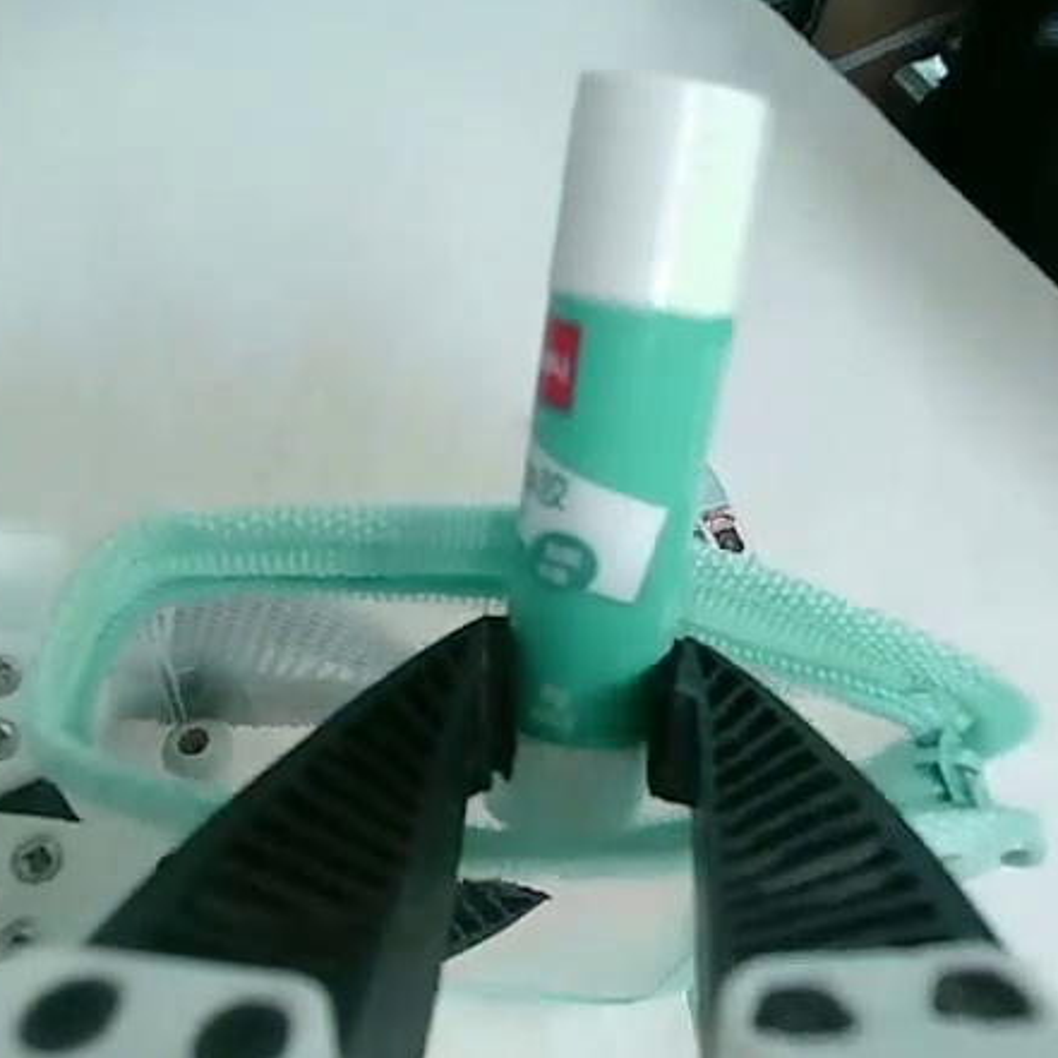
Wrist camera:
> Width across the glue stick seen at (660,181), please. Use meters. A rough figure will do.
Roughly 0.02 m.
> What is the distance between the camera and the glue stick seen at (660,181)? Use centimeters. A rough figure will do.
Roughly 12 cm.
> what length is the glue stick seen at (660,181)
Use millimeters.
Roughly 94 mm.
